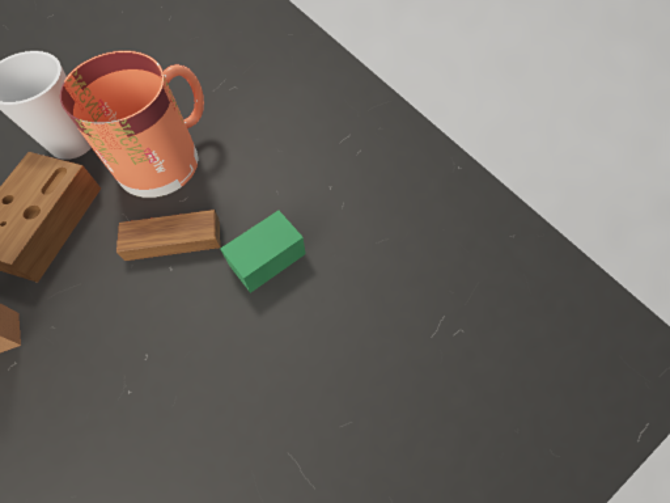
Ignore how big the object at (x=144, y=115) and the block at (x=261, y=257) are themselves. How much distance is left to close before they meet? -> 0.11 metres.
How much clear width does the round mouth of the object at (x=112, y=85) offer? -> 0.09 metres.
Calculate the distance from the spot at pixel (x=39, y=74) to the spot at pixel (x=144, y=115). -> 0.18 metres.
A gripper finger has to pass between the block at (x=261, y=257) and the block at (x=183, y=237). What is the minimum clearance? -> 0.02 metres.
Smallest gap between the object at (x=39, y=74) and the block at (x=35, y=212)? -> 0.02 metres.
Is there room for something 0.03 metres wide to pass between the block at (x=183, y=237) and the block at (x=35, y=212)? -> Yes.
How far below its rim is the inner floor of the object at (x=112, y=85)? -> 0.11 metres.
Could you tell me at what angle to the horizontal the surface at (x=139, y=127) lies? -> 90 degrees.
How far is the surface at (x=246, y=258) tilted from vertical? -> 90 degrees.
